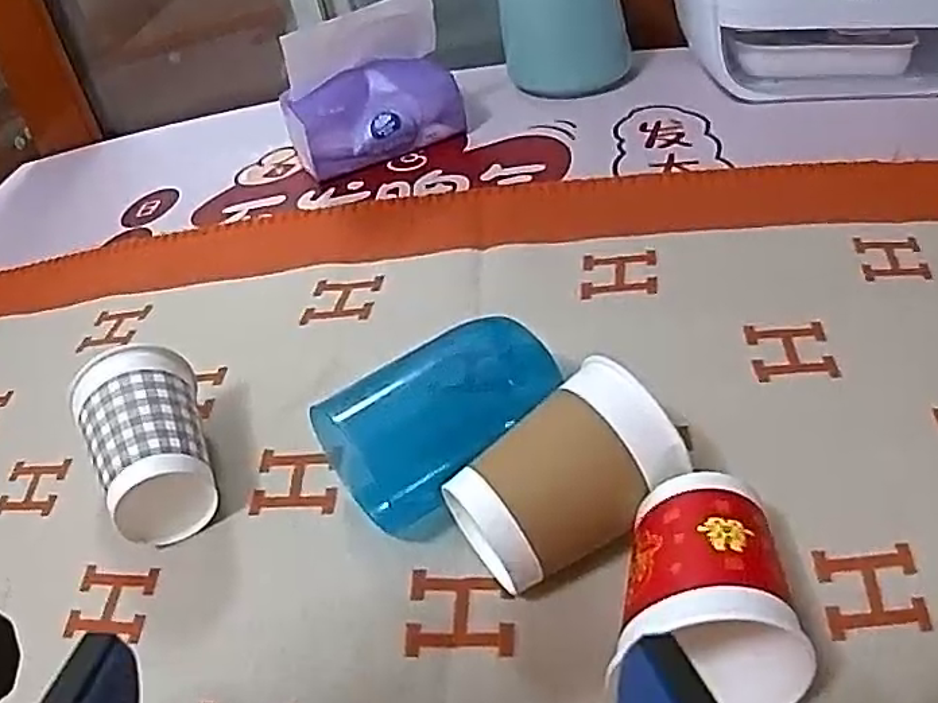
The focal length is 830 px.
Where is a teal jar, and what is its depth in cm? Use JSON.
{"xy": [565, 19], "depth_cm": 60.9}
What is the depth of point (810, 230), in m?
0.452
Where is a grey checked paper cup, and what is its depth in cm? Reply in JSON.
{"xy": [147, 443], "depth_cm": 37.5}
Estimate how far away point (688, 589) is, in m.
0.244
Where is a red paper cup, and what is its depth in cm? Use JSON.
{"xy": [713, 591], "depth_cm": 23.8}
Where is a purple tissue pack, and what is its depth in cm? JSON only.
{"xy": [369, 113], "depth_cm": 61.8}
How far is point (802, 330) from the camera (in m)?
0.395
